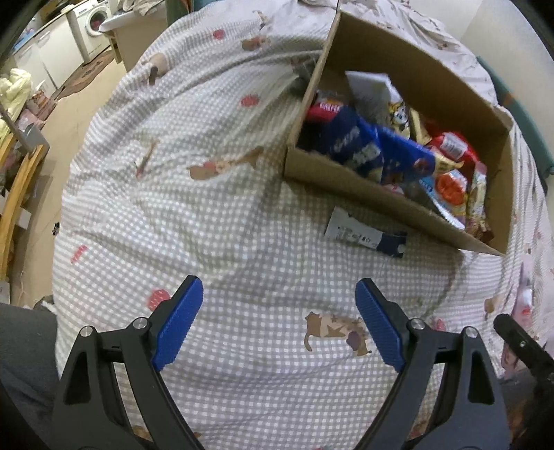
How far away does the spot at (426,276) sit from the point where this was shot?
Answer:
Roughly 19.4 cm.
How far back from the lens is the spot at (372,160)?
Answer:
Depth: 12.0 cm.
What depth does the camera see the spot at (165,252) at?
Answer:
The camera is 16.6 cm from the spot at (165,252).
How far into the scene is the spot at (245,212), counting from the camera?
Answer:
17.9 cm from the camera.
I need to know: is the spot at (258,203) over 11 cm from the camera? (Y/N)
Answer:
Y
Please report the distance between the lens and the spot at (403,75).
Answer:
Roughly 18.3 cm.
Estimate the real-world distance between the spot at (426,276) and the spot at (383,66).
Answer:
The distance is about 25.4 cm.
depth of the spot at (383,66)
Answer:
That's 18.4 cm.
